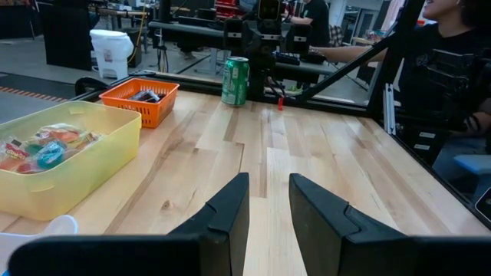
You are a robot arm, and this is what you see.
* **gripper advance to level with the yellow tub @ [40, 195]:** 11 cm.
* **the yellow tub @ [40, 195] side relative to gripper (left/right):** Left.
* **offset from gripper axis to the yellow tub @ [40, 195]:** Left: 22 cm / down: 8 cm.
